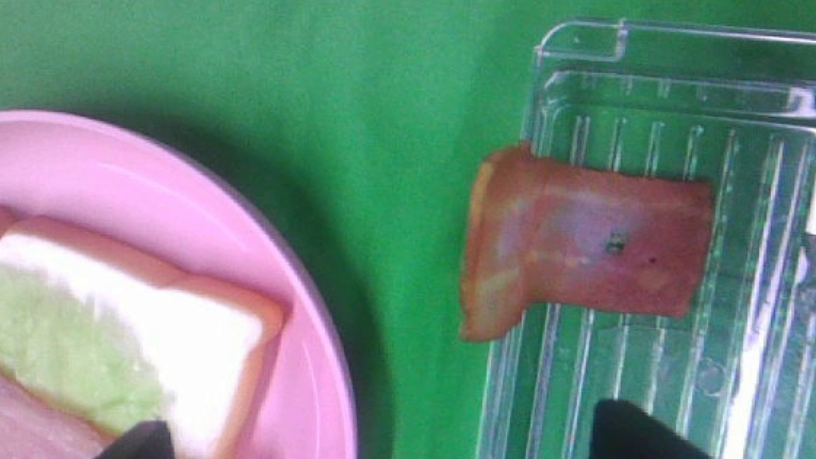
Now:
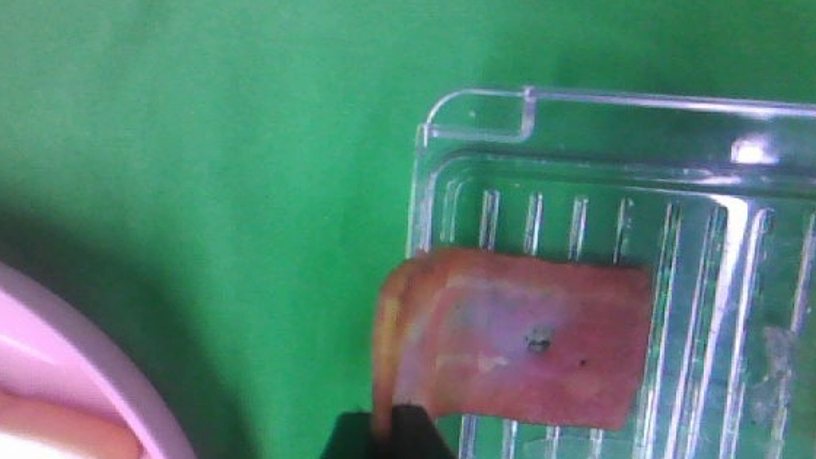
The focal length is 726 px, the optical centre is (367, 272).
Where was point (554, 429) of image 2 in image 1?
[625, 317]
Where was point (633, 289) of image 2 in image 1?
[697, 199]
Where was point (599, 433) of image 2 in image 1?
[664, 322]
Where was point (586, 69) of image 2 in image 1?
[669, 17]
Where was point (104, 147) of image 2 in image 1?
[269, 75]
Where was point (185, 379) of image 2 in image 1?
[321, 266]
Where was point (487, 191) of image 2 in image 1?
[579, 117]
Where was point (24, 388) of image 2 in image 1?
[195, 266]
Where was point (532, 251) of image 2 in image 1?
[614, 168]
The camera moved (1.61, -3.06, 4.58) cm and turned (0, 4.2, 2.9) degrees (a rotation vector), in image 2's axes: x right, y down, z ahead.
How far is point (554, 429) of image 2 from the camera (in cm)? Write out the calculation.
Same point in image 1: (625, 317)
Lens distortion: small
Without the rotation = (625, 317) rotated by (0, -4.2, -2.9) degrees = (568, 304)
Parallax in y = 304 - 429 = -125 px
Pixels from centre = 304 - 272 = 32 px
Depth = (focal length * move down - pixels from centre * move ahead) / parallax = (726 * (-3.06) - 32 * 4.58) / (-125) = (-2221.56 - 146.56) / (-125) = -2368.12 / (-125) = 18.9 cm
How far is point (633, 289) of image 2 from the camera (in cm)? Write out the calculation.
Same point in image 1: (697, 199)
Lens distortion: small
Without the rotation = (697, 199) rotated by (0, -4.2, -2.9) degrees = (631, 186)
Parallax in y = 186 - 289 = -103 px
Pixels from centre = 186 - 272 = -86 px
Depth = (focal length * move down - pixels from centre * move ahead) / parallax = (726 * (-3.06) - (-86) * 4.58) / (-103) = (-2221.56 - (-393.88)) / (-103) = -1827.68 / (-103) = 17.7 cm
